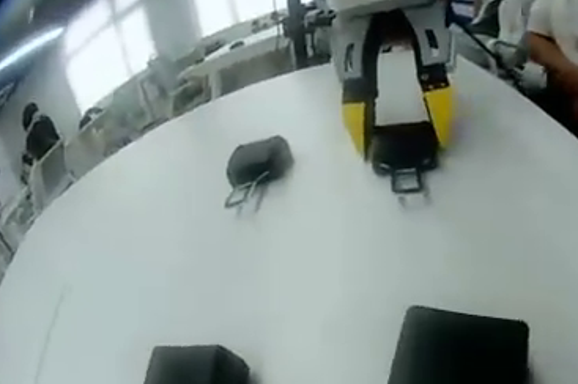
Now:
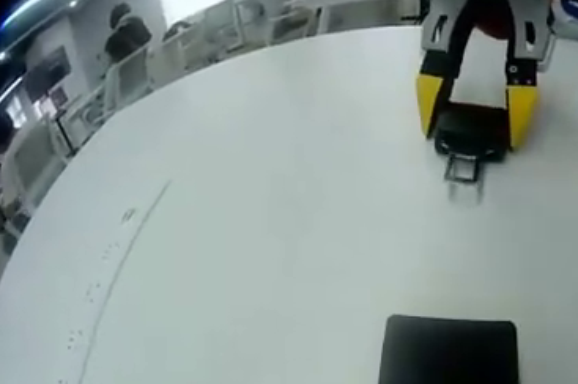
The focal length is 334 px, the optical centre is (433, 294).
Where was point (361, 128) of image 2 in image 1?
[189, 185]
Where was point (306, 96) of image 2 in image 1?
[162, 168]
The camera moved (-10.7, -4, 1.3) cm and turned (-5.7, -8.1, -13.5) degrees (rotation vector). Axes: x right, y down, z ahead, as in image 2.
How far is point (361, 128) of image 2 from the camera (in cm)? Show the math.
Same point in image 1: (189, 185)
Lens distortion: too large to triangulate
Depth by eye ≈ 24.8 cm
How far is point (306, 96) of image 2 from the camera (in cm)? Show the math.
Same point in image 1: (162, 168)
Lens distortion: too large to triangulate
Depth by eye ≈ 29.5 cm
